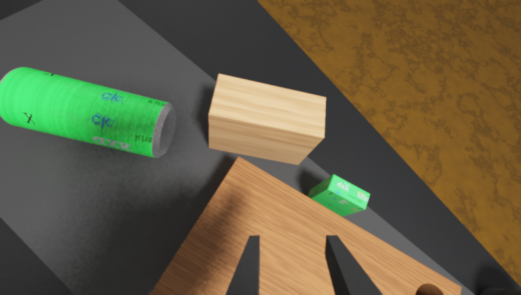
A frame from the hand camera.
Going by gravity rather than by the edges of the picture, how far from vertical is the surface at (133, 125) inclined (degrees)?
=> Around 64°
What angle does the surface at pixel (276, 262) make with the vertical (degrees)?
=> Around 90°
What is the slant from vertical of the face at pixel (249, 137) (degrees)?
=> Around 0°
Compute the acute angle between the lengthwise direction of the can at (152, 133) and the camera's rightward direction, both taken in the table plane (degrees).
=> Around 11°
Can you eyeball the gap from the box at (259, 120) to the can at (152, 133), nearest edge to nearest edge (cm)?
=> Around 4 cm
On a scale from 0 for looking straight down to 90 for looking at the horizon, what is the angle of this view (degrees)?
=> Around 24°
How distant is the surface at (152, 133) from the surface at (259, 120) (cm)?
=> Around 9 cm
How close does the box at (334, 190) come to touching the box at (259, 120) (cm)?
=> Around 3 cm
